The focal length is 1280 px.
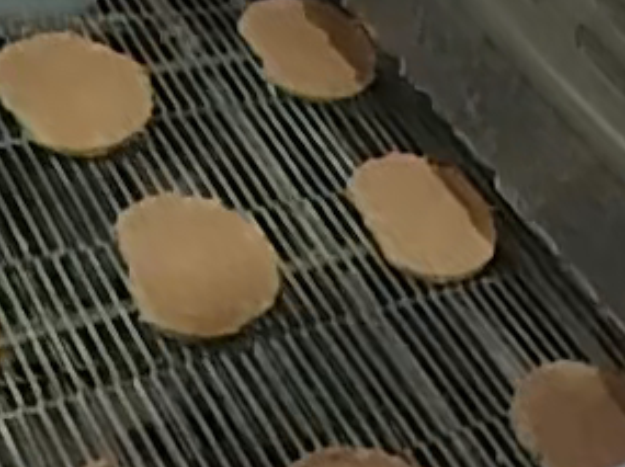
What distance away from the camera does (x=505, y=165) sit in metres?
0.526

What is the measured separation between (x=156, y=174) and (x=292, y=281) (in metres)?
0.074

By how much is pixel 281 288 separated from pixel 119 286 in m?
0.063

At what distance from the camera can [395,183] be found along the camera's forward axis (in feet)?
1.886

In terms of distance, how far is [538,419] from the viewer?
494 millimetres

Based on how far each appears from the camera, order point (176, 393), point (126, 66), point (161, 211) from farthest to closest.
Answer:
point (126, 66) > point (161, 211) > point (176, 393)

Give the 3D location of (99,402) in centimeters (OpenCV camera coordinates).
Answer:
(-7.5, 6.0, 46.0)

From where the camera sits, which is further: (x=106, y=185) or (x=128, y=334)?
(x=106, y=185)

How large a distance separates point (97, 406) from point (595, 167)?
206 mm

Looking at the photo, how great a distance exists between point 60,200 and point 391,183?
0.147 m

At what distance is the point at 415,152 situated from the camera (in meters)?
0.592

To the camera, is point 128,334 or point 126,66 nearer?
point 128,334

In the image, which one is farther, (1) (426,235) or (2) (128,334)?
(1) (426,235)

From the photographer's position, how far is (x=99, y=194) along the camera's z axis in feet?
1.739

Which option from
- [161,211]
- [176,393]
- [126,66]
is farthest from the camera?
[126,66]

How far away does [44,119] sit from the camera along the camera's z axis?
55.3 centimetres

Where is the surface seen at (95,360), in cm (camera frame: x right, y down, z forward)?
(-7.9, 4.6, 47.4)

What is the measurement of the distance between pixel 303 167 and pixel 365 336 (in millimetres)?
95

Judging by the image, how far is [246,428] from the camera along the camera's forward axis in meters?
0.469

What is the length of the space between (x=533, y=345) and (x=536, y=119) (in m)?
0.097

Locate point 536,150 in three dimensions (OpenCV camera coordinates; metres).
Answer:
(0.090, -0.033, 0.511)

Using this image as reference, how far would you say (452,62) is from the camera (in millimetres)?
542

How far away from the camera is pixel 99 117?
1.819 feet
